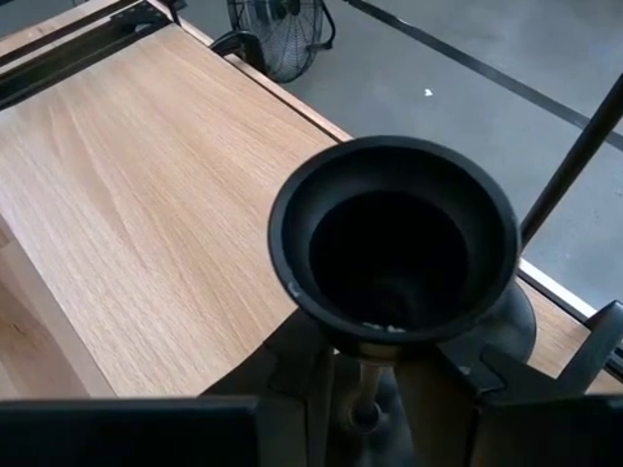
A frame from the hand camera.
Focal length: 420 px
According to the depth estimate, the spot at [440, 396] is 71 mm from the camera.
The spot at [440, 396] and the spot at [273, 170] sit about 228 mm from each other.
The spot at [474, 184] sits 77 mm from the camera.
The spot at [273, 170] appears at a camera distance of 282 mm.
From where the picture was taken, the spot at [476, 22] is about 1980 mm away.
